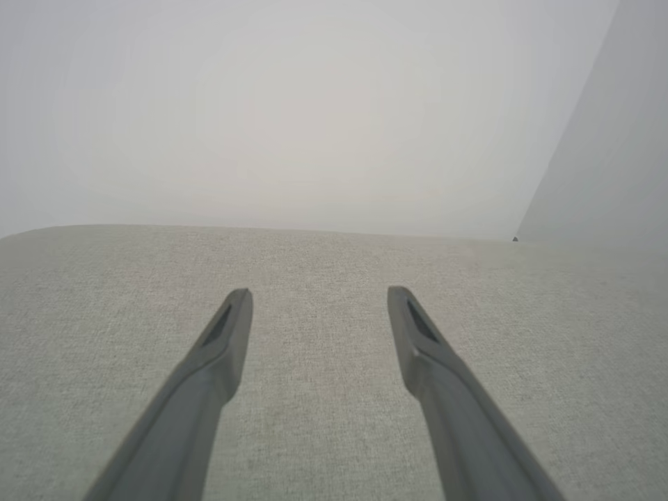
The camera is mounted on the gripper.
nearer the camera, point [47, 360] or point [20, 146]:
point [47, 360]
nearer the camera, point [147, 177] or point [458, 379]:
point [458, 379]
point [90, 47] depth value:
458 mm
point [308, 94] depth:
544 mm
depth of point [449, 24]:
524 mm
